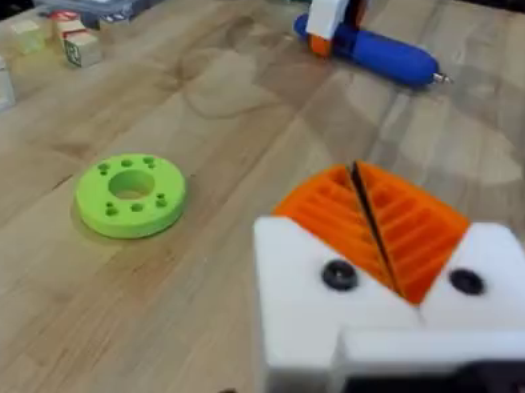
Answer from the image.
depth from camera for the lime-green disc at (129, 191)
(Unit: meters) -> It's about 0.416 meters away.
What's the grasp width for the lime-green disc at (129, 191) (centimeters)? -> Around 8.5 centimeters, I'd say.
